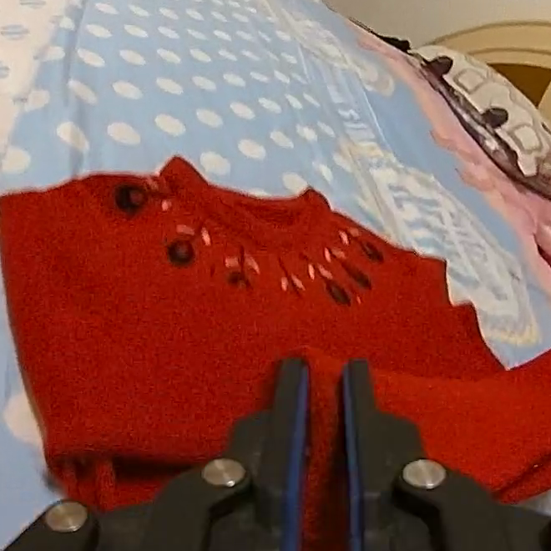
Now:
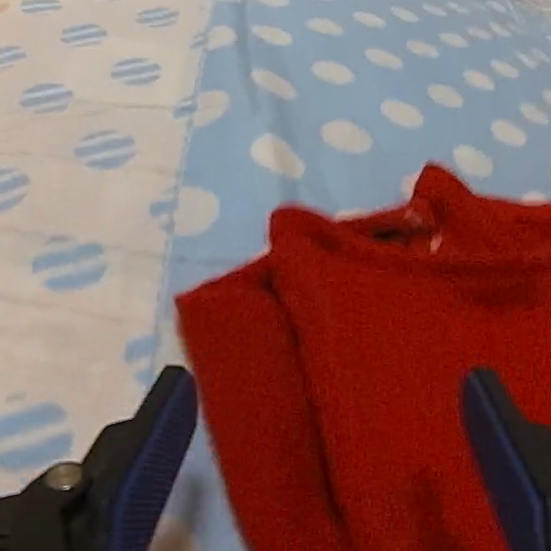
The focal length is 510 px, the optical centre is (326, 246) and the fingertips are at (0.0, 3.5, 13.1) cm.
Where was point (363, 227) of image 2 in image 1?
[116, 182]
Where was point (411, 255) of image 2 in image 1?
[148, 209]
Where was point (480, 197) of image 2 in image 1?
[211, 184]
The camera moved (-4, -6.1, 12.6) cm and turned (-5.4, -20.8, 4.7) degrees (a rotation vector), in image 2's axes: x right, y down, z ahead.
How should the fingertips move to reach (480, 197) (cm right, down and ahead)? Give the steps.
Same point in image 1: (211, 184)
Lens distortion: too large to triangulate
Estimated depth ≈ 27.5 cm
Right of the camera ≈ 8.6 cm
Down from the camera ≈ -2.8 cm
From the fingertips = (right, down, depth) - fingertips = (8.6, -2.8, 27.5) - (0.0, 3.5, 13.1) = (8.6, -6.3, 14.4) cm
Between the fingers? no
